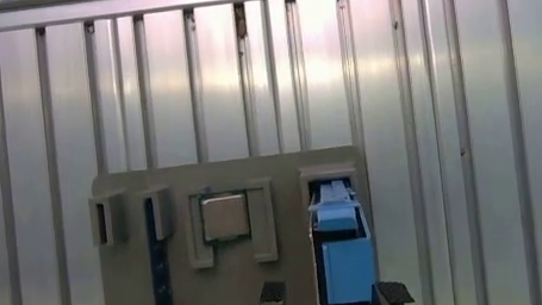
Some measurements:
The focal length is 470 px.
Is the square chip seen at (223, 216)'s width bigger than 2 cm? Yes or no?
Yes
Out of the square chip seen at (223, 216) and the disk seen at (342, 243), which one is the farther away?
The square chip, I'd say.
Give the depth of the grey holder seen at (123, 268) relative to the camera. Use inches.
Around 14.0 in.
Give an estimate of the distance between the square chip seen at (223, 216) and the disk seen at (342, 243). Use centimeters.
That's roughly 16.4 cm.
